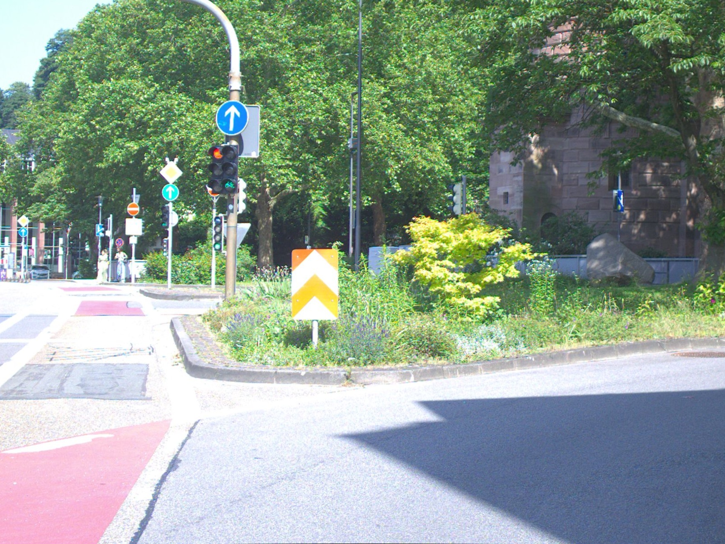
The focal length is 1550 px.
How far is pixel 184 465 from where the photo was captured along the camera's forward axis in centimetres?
1055

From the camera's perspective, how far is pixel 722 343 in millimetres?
20107

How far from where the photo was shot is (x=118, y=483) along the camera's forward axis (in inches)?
386

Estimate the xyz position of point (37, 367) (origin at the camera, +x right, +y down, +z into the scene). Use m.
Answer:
(-3.85, 1.12, 18.34)

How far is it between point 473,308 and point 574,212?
4228 centimetres

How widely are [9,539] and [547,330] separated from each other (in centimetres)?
1160

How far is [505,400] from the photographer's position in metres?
14.4

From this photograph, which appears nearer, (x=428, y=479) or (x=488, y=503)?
(x=488, y=503)

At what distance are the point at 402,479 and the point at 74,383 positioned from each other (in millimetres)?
7129

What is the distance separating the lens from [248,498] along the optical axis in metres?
9.19

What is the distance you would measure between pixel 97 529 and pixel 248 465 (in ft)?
7.90

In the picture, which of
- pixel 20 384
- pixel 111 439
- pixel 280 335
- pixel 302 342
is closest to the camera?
pixel 111 439

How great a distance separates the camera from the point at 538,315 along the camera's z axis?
22.3 meters

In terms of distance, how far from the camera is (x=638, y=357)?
18973 mm

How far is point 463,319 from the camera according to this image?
64.3 feet

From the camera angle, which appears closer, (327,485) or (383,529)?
(383,529)

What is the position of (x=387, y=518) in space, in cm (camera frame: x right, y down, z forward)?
(14, 134, 853)

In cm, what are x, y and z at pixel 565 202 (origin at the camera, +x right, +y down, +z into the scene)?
(803, -272, 6139)

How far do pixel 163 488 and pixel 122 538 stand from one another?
5.24 ft

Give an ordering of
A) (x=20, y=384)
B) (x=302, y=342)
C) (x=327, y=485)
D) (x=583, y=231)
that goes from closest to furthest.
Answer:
1. (x=327, y=485)
2. (x=20, y=384)
3. (x=302, y=342)
4. (x=583, y=231)

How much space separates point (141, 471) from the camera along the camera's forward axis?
10211 mm

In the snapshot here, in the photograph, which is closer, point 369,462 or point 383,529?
point 383,529

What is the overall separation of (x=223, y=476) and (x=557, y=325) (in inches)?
387
